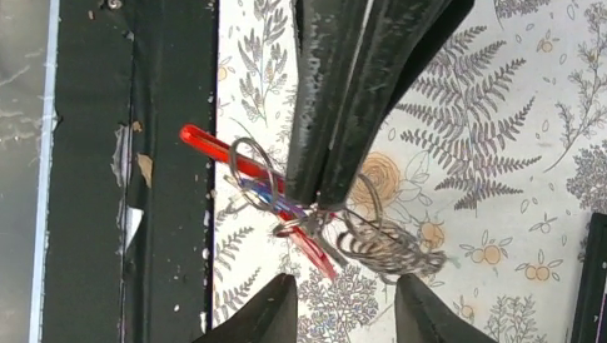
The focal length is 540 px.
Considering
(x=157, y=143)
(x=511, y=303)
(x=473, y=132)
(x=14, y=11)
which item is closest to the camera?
(x=511, y=303)

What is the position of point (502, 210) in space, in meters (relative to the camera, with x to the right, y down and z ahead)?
(0.139, 0.027, 0.367)

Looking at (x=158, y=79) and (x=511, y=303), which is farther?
(x=158, y=79)

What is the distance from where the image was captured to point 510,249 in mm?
361

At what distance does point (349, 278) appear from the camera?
1.222 ft

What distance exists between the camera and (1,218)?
0.413 metres

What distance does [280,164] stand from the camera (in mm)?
394

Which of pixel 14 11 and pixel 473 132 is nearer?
pixel 473 132

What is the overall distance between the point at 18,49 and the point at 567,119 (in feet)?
1.351

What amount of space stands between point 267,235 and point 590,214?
0.226m

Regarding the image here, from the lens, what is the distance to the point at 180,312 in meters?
0.383

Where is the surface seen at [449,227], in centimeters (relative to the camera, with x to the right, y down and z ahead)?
(10.2, 3.9, 37.0)

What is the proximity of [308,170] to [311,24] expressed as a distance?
1.27 inches

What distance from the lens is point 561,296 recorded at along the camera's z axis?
1.149ft

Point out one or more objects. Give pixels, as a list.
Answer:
- keyring (381, 243)
- red-tagged key (212, 145)

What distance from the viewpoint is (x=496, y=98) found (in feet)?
1.256

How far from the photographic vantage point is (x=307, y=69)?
11.8 cm

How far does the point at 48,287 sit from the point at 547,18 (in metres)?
0.410
